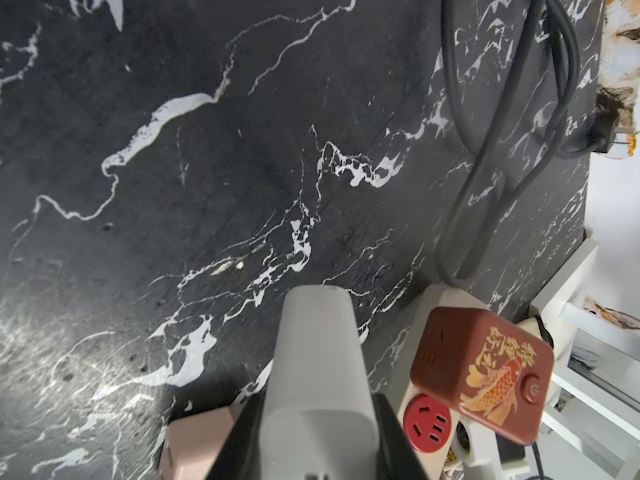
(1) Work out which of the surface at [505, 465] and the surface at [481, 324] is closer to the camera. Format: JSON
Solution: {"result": "surface at [481, 324]"}
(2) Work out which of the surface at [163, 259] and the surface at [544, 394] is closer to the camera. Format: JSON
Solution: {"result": "surface at [163, 259]"}
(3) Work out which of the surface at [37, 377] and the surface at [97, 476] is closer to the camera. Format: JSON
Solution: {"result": "surface at [37, 377]"}
